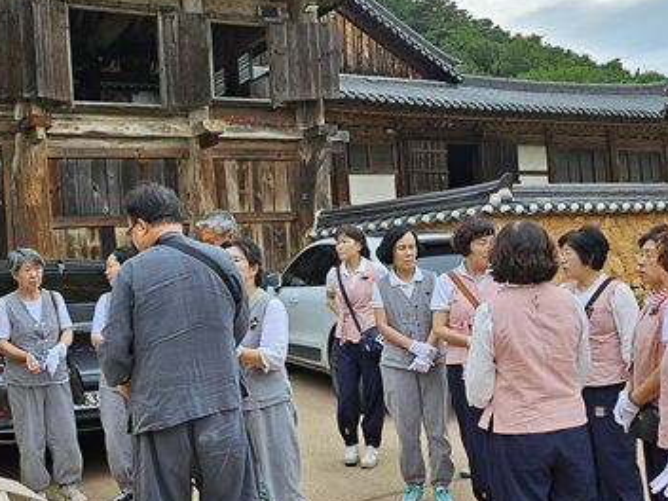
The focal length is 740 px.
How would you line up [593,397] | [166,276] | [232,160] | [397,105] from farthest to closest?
[397,105] > [232,160] > [593,397] > [166,276]

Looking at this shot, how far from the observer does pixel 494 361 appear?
9.29 feet

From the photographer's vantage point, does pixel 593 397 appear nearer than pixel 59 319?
Yes

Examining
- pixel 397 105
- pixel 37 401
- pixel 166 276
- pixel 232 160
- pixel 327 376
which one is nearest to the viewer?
pixel 166 276

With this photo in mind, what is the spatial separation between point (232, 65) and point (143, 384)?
34.3ft

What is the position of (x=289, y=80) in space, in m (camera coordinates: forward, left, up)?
(10.77, 0.66, 2.46)

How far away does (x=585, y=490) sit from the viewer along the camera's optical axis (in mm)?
2747

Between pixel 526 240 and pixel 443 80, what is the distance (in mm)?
14897

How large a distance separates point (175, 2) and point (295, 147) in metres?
2.63

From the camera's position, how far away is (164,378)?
8.80ft

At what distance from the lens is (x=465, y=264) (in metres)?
4.41

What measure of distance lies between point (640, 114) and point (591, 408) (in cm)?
1443

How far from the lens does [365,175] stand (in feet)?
46.7

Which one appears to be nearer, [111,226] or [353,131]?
[111,226]

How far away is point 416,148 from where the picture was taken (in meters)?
15.0

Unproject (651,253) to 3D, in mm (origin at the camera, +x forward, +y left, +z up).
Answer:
(3693, -1523, -14)

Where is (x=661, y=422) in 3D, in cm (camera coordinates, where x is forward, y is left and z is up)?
(292, -124, -65)

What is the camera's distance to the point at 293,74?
10.8 m

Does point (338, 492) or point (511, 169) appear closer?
point (338, 492)

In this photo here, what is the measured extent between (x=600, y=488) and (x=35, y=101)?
7.91m

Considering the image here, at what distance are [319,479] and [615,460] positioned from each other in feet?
6.88

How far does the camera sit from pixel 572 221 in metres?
10.7

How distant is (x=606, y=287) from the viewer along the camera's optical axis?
12.2 feet
